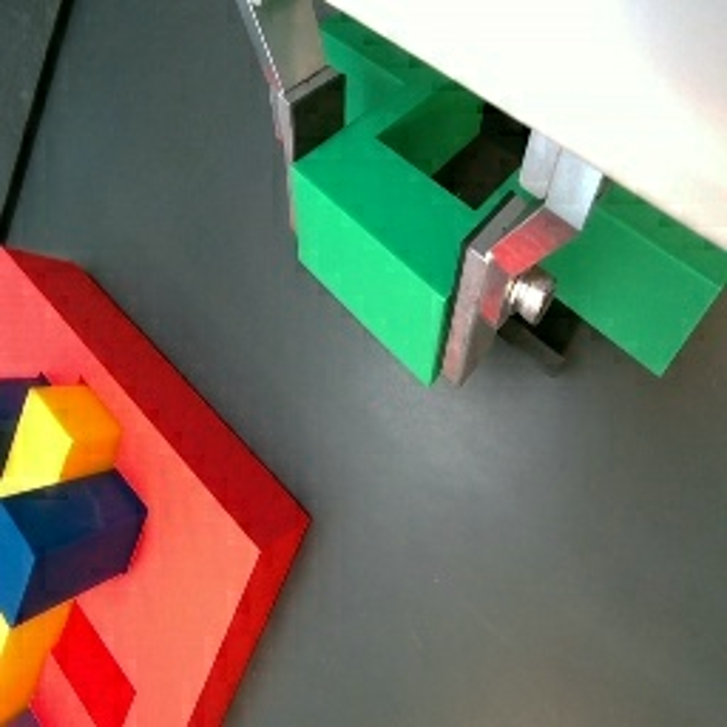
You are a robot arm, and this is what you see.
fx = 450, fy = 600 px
In the depth comparison of the spot at pixel column 143, row 308 and the spot at pixel column 103, row 558, the closer one is the spot at pixel column 103, row 558.
The image puts the spot at pixel column 362, row 63 at a depth of 18.8 centimeters.
Depth-wise, of the spot at pixel column 46, row 697 and the spot at pixel column 205, row 691, the nearer is the spot at pixel column 205, row 691.
The vector from the spot at pixel column 61, row 353 to the spot at pixel column 362, row 63 has a length of 20.9 centimeters.
Seen from the camera, the spot at pixel column 61, row 353 lies at a depth of 25.7 centimeters.
The real-world distance between the spot at pixel column 143, row 308 and the spot at pixel column 46, row 697 is approximately 18.7 centimeters.
